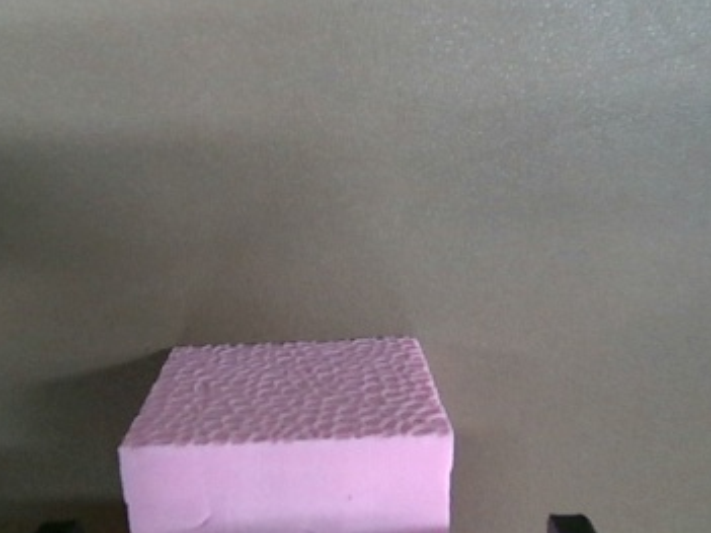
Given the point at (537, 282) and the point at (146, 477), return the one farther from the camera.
the point at (537, 282)

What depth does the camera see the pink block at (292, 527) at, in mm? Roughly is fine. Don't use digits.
one hundred thirty-seven millimetres

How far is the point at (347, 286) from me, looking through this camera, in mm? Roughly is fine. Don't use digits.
one hundred ninety-four millimetres

